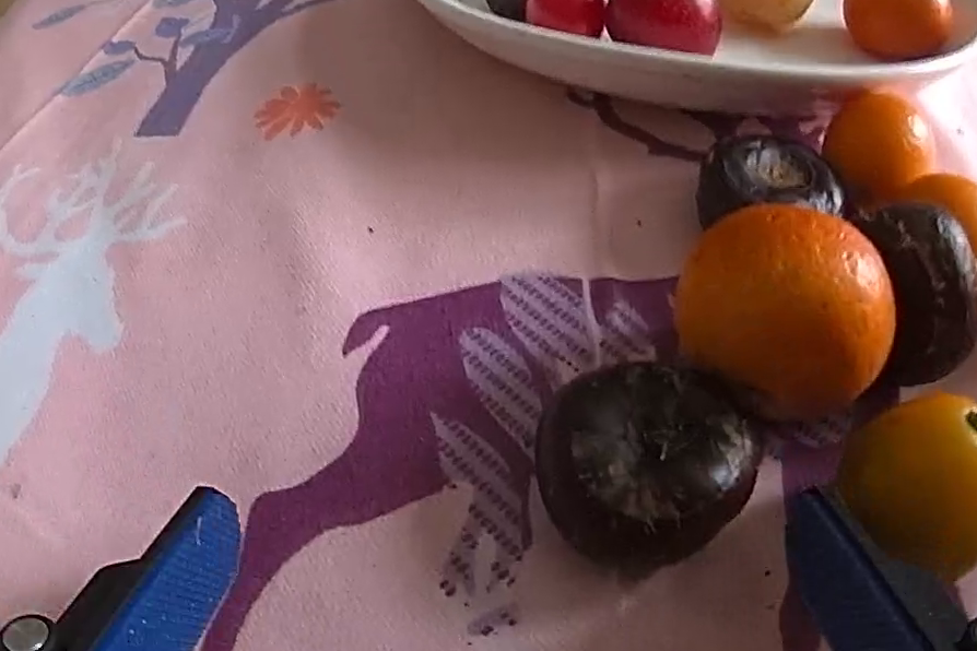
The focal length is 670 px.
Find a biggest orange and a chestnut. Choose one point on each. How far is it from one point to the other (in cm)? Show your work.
Biggest orange: at (789, 306), depth ≈ 11.5 cm
Chestnut: at (647, 464), depth ≈ 11.4 cm
Offset in the image plane ≈ 3.8 cm
Depth offset = 11.5 - 11.4 = 0.1 cm
Total distance = sqrt(offset in the image plane^2 + depth offset^2) = sqrt(3.8^2 + 0.1^2) = 3.8 cm
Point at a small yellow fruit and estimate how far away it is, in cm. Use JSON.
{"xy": [926, 486], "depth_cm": 9.6}
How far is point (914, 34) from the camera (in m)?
0.205
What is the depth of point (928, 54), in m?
0.211
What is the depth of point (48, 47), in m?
0.311
